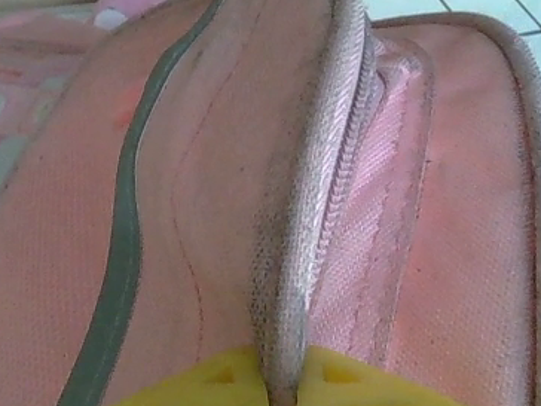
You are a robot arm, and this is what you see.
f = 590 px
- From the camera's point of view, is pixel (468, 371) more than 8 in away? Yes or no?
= No.
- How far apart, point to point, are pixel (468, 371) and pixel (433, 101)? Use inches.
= 2.2
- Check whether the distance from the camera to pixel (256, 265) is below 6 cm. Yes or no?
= No.
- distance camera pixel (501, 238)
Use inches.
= 4.3
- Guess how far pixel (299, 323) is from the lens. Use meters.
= 0.084
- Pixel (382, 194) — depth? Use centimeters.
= 12.1
